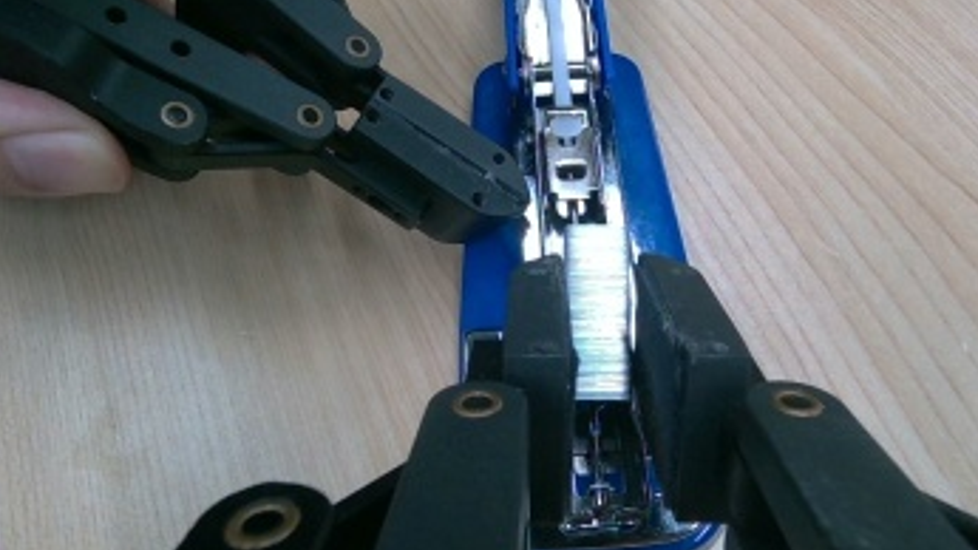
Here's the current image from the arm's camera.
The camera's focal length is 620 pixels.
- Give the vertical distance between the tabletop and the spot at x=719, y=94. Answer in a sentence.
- Measured up from the tabletop, the spot at x=719, y=94 is at 0.0 cm.
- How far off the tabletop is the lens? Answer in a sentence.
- The camera is 14.7 cm above the tabletop.
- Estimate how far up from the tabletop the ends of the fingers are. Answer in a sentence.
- To bring its tips level with the tabletop, the hand must descend 4.2 cm.
